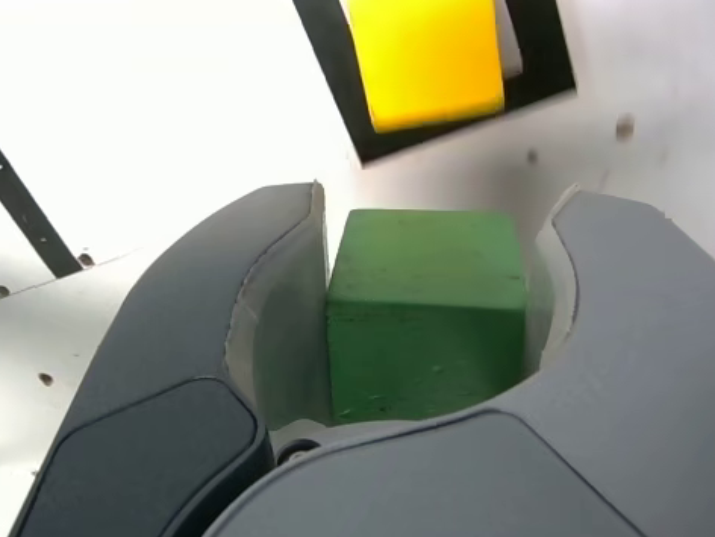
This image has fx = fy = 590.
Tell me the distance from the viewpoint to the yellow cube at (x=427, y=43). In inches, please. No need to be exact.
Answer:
about 7 in
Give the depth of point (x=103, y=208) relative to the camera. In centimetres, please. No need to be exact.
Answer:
about 30 cm
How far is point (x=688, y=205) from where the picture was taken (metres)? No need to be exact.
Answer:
about 0.27 m
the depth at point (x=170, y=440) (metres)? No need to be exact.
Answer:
about 0.07 m
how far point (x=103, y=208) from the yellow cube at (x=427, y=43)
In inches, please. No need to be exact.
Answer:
about 8 in
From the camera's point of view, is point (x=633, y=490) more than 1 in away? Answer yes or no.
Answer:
yes
